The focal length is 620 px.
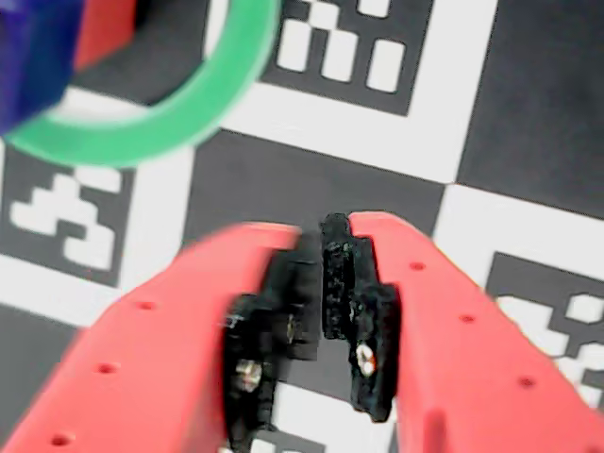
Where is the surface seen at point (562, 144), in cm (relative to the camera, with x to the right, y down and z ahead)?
(6.1, -2.0, 15.6)

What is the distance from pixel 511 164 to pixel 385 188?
34 millimetres

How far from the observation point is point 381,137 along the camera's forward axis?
6.59 inches

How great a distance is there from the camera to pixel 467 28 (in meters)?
0.16

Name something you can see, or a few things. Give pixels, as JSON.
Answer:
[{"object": "ring", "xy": [179, 104]}, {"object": "blue cube", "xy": [33, 56]}]

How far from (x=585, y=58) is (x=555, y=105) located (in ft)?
0.04

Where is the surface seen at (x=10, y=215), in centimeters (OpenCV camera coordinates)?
(-11.0, -0.3, 21.1)

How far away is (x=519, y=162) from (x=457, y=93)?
2.4cm

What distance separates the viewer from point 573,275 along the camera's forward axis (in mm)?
164

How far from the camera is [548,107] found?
0.15m

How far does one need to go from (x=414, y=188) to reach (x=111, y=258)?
104mm

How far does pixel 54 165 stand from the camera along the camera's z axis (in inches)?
8.00

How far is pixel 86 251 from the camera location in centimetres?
20.7

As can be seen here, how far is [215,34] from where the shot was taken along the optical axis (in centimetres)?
17.5

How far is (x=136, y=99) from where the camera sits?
0.19 metres
